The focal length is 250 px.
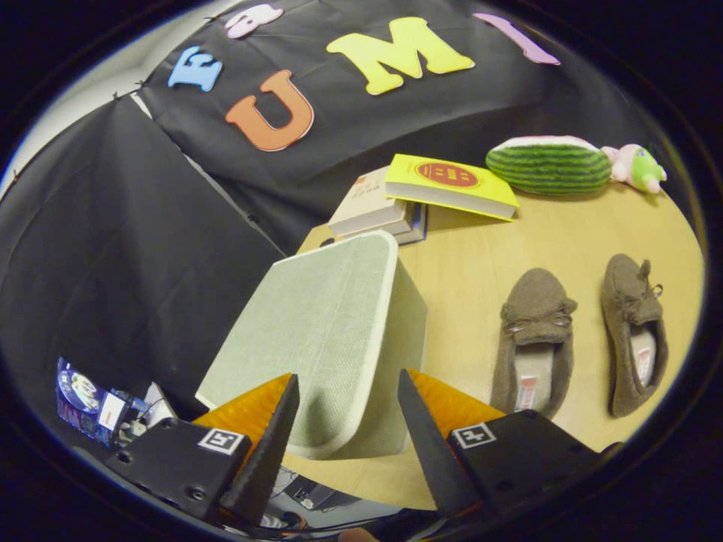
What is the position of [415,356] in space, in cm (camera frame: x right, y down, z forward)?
(6.8, 12.1, 28.6)

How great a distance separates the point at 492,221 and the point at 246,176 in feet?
2.711

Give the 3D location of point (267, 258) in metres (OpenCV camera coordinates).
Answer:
(-0.432, -0.069, 1.085)

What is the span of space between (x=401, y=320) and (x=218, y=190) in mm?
1027

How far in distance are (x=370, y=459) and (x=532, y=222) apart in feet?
1.694

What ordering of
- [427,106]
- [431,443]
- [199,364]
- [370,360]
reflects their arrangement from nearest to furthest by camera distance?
[431,443] < [370,360] < [427,106] < [199,364]

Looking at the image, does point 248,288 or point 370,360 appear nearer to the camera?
point 370,360

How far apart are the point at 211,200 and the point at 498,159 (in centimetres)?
103.6

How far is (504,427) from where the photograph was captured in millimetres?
61

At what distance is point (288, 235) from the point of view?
1011 millimetres

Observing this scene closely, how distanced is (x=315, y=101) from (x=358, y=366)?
755 mm

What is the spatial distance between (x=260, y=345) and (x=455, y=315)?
0.873 feet

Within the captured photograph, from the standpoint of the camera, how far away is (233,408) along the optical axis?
0.087 meters

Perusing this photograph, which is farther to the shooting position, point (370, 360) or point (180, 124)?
point (180, 124)

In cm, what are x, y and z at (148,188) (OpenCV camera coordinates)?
(-85.6, -40.5, 66.9)

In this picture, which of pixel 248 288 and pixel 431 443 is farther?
pixel 248 288

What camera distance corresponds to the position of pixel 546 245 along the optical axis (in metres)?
0.330

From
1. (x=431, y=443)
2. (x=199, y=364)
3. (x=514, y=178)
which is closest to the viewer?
(x=431, y=443)

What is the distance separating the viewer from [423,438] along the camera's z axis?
8.0 centimetres

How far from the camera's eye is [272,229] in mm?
1012

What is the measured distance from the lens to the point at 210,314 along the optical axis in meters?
0.911

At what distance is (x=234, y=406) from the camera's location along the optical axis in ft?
0.291

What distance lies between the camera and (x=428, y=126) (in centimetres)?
53.3
